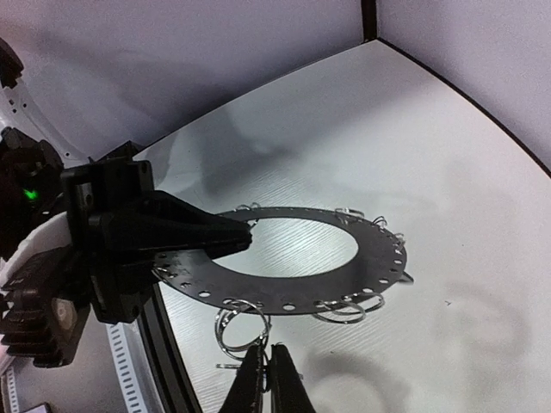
the table located at <448, 129> z-depth: 47.4 cm.
farther object (pixel <60, 317> | pixel <221, 399>): Pixel <221, 399>.
pixel <512, 160> observed depth: 40.7 cm.
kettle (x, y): Not visible.
